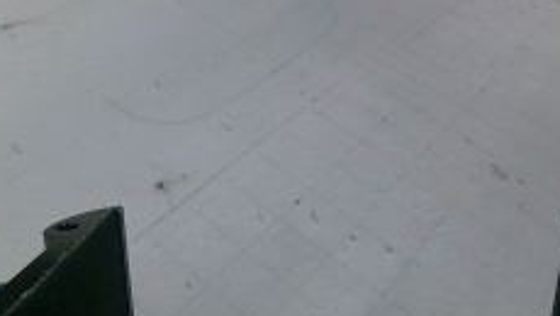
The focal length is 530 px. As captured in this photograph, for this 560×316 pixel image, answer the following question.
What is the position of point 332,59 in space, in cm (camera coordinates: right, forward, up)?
(2.6, 27.2, 4.9)

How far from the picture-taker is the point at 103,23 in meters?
0.264

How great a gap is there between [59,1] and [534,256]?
0.249 m

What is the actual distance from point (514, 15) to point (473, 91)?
0.306 feet

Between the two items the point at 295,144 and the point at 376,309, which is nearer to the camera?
the point at 376,309

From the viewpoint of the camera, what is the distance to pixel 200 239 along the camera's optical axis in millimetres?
187

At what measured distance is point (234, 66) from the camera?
256 mm

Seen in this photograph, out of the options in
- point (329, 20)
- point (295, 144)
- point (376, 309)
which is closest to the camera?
point (376, 309)

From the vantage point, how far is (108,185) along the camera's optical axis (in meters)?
0.197

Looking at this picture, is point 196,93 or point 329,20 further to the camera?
point 329,20

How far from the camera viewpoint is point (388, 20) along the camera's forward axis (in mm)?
305

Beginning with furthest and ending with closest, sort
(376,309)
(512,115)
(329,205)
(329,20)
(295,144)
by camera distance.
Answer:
(329,20), (512,115), (295,144), (329,205), (376,309)

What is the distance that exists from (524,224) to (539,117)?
0.249 feet

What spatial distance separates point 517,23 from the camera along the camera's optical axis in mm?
327

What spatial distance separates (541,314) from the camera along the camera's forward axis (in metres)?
0.185

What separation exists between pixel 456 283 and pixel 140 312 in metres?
0.112

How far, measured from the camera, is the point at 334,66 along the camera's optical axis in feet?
0.880

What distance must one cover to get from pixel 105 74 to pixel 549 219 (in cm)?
20.1

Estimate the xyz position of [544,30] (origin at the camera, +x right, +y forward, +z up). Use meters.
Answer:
(0.161, 0.326, 0.077)

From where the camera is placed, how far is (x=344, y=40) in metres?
0.286

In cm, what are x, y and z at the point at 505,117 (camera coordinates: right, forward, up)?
(11.1, 26.2, 2.0)

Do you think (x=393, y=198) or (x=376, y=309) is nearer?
(x=376, y=309)

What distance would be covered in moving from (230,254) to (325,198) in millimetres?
46
